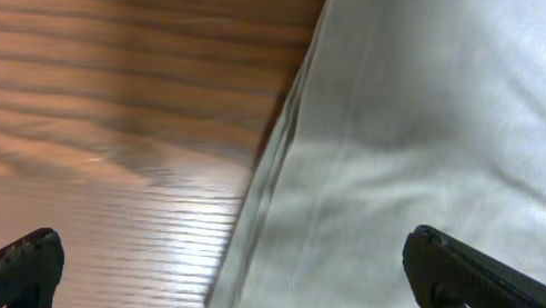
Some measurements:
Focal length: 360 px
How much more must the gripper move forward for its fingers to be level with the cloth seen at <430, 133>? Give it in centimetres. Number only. 5.7
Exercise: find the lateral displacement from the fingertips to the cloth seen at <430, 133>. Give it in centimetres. 7.9 right
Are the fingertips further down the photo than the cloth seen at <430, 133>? yes
